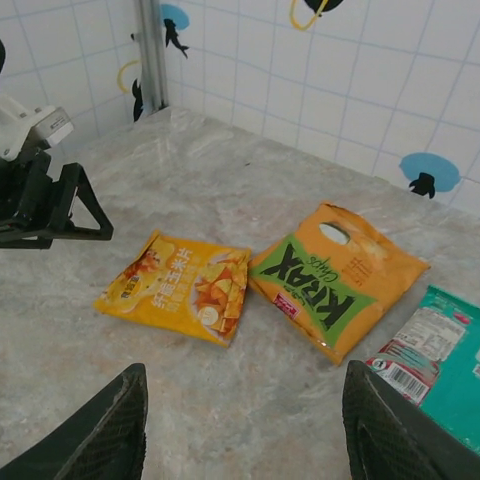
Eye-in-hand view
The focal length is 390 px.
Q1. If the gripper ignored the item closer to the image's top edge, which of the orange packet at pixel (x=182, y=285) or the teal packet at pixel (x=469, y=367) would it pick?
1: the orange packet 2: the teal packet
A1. 2

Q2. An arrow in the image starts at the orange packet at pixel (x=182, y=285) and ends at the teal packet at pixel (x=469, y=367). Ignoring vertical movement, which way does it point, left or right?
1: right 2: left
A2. 1

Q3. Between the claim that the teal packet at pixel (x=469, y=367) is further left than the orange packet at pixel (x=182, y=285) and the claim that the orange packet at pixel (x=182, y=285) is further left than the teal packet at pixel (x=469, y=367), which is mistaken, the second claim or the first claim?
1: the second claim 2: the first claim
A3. 2

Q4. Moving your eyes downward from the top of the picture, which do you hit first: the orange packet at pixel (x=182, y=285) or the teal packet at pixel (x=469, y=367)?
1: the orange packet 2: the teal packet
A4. 1

